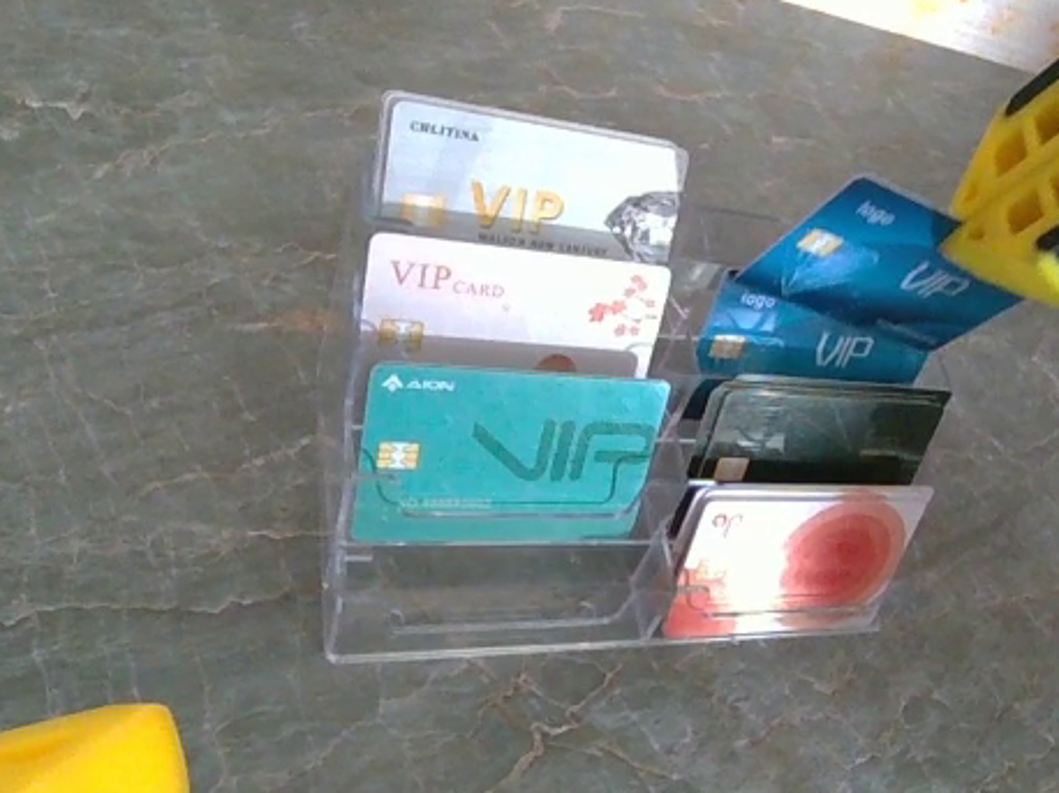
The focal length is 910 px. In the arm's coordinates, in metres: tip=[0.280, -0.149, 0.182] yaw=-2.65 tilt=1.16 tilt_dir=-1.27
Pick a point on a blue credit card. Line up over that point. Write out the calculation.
Blue credit card: pixel (868, 255)
Where the gripper would land: below the image
Gap right in the image: about 0.094 m
Gap up in the image: about 0.162 m
Image right, in the arm's axes = (cos(yaw), sin(yaw)) = (cos(-2.65), sin(-2.65)) = (-0.882, -0.472)
Image up, in the arm's axes = (-sin(yaw), cos(yaw)) = (0.472, -0.882)
Move = gap right * image right + gap up * image up = 0.094 * (-0.882, -0.472) + 0.162 * (0.472, -0.882) = (-0.006, -0.187) m
Goal = tip + move = (0.280, -0.149) + (-0.006, -0.187) = (0.274, -0.336) m
Distance to move = sqrt((-0.006)^2 + (-0.187)^2) = 0.187 m
Already lined up (within 0.02 m)? 0.187 >= 0.02, so no
